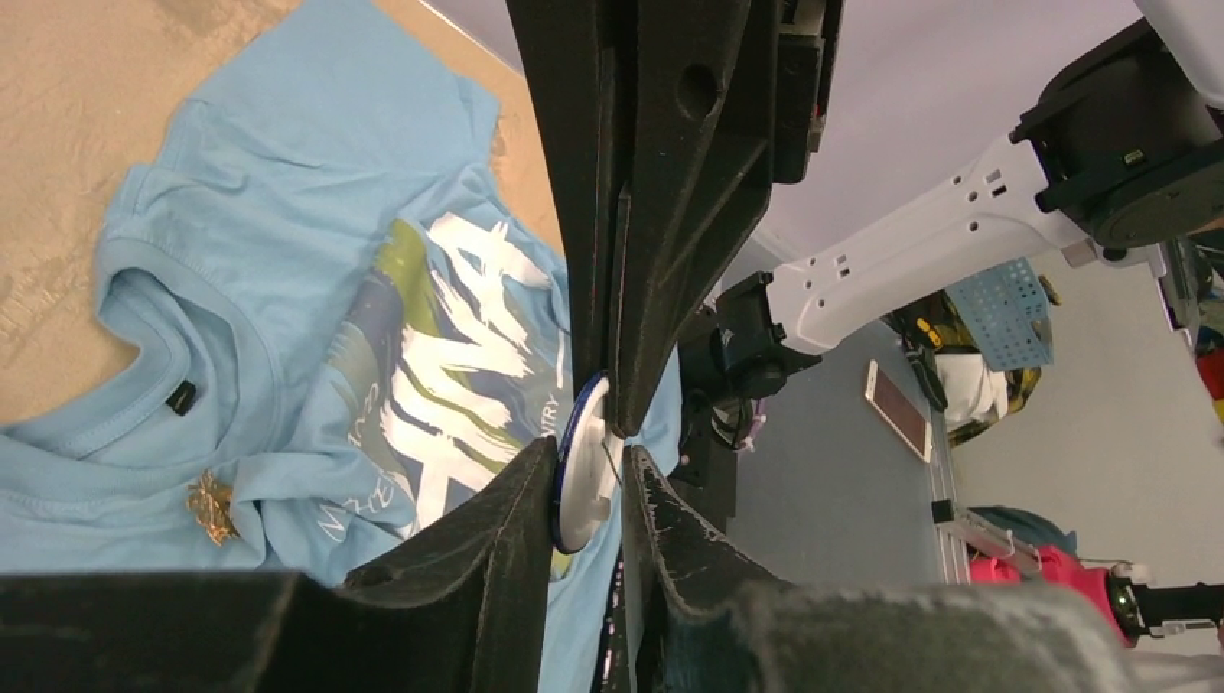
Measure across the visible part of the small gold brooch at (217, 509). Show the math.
Real span ≈ 3.2 cm
Edges: (197, 484), (237, 535)
Apparent span = √((237 − 197)² + (535 − 484)²) = 65 px
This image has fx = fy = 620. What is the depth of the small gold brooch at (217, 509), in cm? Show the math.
Depth = focal length × real span / apparent span = 620 × 3.2 / 65 = 30.5 cm
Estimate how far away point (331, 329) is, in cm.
39.8
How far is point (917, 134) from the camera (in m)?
0.68
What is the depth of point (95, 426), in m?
0.30
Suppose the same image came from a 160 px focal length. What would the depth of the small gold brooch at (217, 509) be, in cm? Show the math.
Depth = focal length × real span / apparent span = 160 × 3.2 / 65 = 7.9 cm
